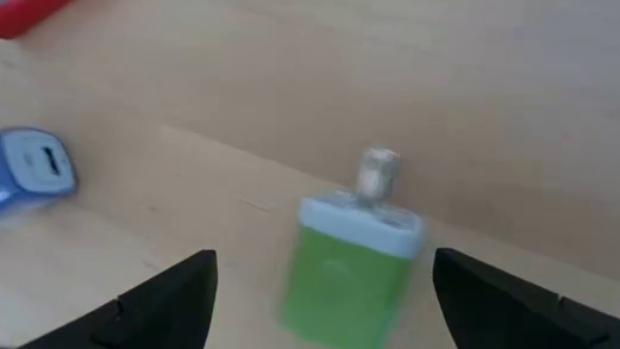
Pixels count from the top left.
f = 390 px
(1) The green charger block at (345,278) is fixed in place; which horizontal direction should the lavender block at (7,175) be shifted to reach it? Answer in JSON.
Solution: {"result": "right"}
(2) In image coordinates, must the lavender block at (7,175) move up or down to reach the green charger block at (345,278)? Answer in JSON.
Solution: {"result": "down"}
